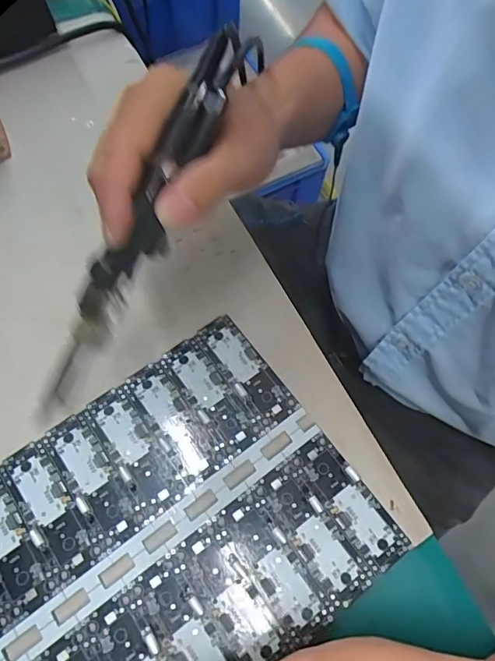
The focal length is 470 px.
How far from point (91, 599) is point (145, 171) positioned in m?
0.22

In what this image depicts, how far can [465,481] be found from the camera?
0.48 meters

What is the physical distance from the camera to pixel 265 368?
302 millimetres

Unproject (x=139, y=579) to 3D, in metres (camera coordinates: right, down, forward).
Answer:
(-0.058, 0.133, 0.253)

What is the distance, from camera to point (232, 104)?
0.24 m

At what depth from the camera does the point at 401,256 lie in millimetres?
351

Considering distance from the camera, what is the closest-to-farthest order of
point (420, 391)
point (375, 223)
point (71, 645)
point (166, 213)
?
point (166, 213), point (71, 645), point (375, 223), point (420, 391)

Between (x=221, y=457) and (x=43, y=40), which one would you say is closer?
(x=221, y=457)

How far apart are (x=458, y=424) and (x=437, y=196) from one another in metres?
0.21

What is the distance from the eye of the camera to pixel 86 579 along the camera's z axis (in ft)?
0.83

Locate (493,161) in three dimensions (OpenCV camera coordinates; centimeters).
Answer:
(13.5, -9.2, 25.8)

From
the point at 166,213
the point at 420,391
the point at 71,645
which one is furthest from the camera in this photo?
the point at 420,391

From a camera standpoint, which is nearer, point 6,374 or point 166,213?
point 166,213

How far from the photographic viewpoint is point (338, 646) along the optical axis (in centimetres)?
21.4

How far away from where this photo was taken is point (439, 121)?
275mm

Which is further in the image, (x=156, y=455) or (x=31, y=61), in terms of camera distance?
(x=31, y=61)

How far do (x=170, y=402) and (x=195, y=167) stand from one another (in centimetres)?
14.1

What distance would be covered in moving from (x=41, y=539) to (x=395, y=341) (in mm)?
291

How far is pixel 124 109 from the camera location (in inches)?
9.33

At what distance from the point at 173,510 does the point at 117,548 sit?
0.04 metres

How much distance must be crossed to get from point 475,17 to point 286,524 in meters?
0.28

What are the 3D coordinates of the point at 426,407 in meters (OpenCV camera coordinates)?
(0.161, 0.069, 0.422)

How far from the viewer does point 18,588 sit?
0.817 feet
